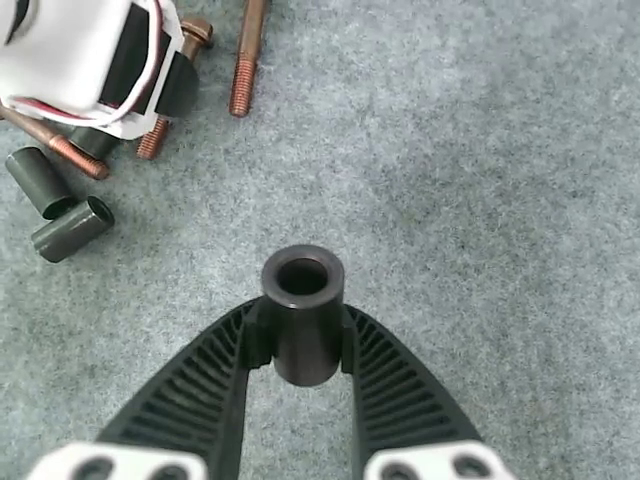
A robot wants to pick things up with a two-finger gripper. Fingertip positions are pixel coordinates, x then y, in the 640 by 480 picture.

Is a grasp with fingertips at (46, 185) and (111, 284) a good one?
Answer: No

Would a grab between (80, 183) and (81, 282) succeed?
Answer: No

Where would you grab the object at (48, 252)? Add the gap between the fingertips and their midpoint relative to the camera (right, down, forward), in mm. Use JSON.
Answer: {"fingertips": [[27, 268], [134, 195]], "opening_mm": 66, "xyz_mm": [-126, -4, 229]}

